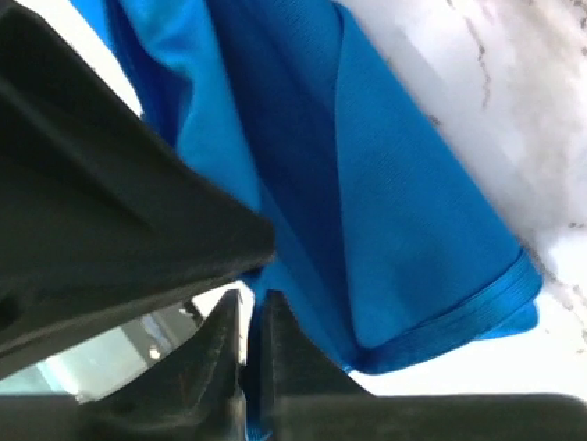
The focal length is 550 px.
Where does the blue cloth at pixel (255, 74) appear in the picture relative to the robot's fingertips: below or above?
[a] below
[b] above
b
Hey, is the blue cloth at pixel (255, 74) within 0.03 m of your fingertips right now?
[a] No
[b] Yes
a
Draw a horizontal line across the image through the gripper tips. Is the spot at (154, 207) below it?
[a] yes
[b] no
b
